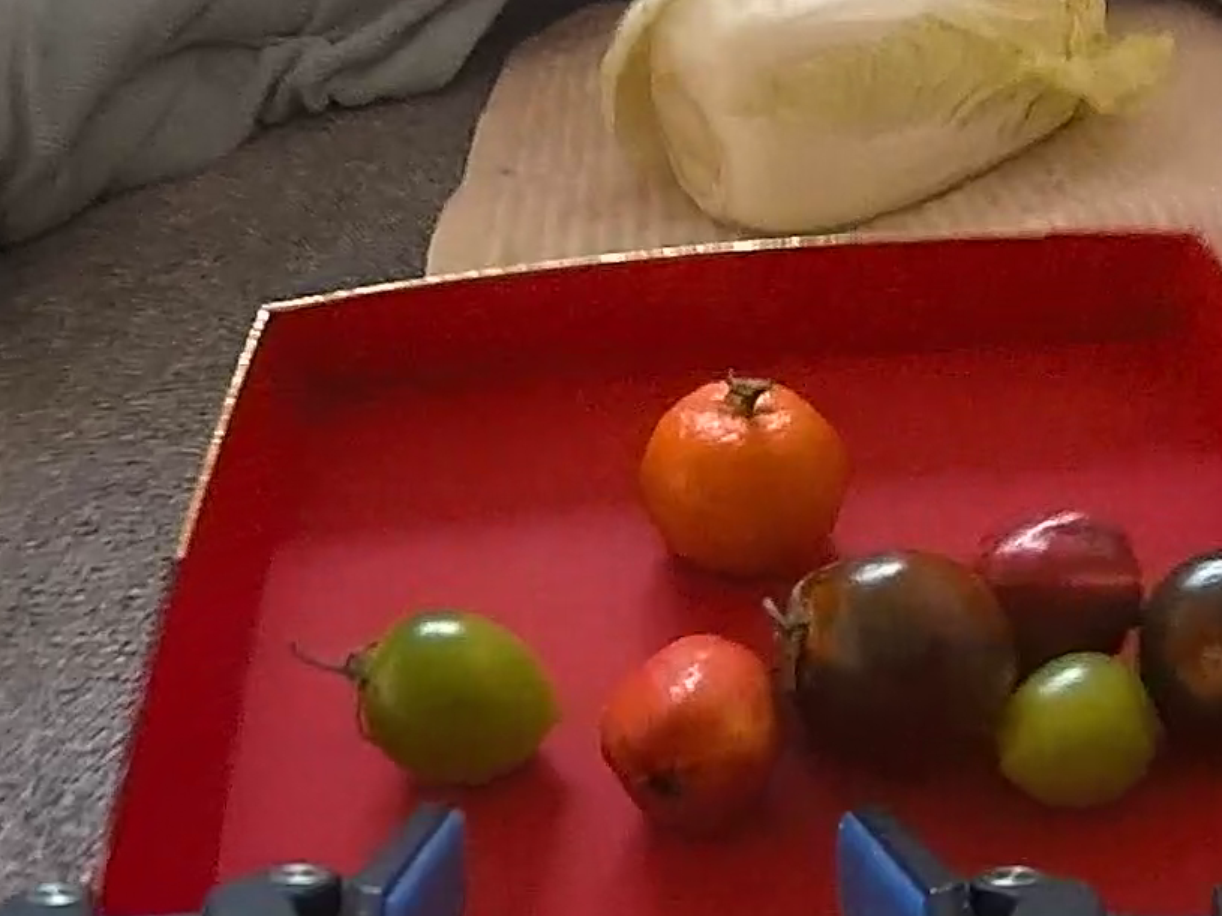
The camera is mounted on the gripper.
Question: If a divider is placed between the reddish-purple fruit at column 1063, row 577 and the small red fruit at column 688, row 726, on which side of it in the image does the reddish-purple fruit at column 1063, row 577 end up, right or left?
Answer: Right

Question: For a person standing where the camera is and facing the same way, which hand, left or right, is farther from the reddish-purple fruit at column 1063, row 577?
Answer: Left

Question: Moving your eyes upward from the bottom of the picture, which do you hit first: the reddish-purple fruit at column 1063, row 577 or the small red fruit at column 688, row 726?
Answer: The small red fruit

